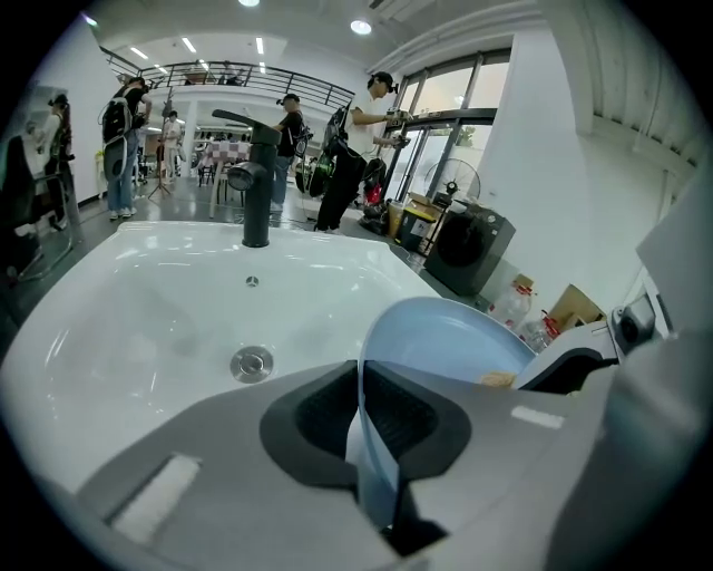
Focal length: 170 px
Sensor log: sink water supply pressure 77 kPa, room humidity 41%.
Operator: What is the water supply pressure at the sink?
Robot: 77 kPa
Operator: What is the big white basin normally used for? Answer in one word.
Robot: Washing
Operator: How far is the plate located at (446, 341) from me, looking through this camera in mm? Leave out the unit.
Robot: 177
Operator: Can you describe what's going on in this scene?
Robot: A gripper is holding a light blue dish beside a white sink with a dark faucet. Behind it is a bright room with white walls and an upper railing, where several people are standing, some wearing backpacks. Tall windows, a fan and assorted containers are on the right side.
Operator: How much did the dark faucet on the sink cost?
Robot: The photo doesn't show what the faucet cost, so I can't tell.
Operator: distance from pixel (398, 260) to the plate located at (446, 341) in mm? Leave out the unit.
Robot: 233
